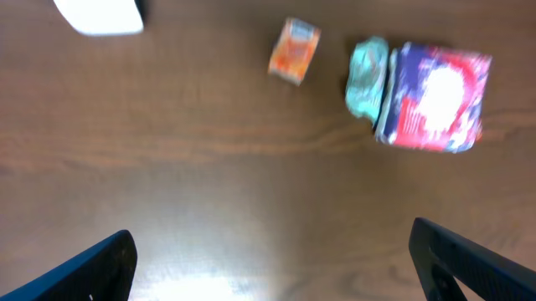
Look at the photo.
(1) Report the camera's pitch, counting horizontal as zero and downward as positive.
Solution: 81 degrees
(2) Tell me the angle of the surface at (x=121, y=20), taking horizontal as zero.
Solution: 86 degrees
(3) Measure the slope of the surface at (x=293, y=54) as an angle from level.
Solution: 6 degrees
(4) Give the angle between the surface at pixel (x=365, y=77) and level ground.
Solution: 26 degrees
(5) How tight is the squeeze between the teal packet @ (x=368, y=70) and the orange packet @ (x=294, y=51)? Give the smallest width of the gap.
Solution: 5.0 cm
